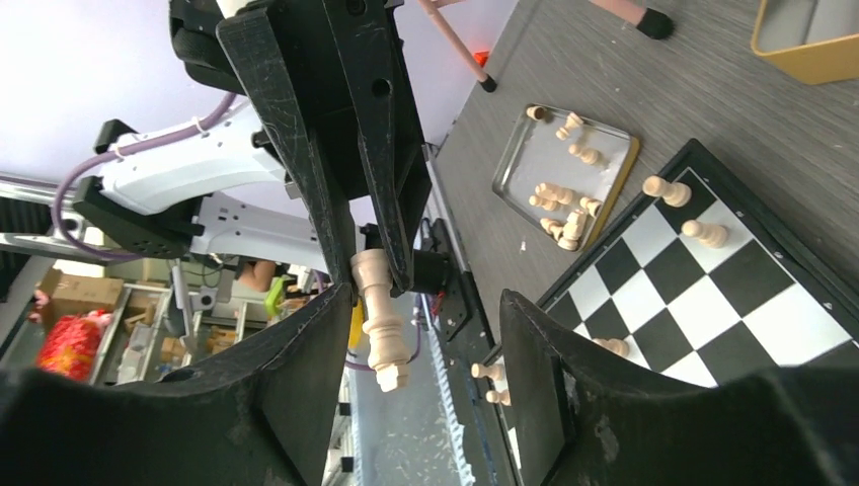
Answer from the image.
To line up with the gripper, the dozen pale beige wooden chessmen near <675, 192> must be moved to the left in this image.
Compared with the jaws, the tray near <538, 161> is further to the right in the image.
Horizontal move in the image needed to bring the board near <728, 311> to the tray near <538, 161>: left.
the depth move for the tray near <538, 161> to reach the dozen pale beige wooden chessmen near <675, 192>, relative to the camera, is closer
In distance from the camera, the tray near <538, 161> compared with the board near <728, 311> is farther.
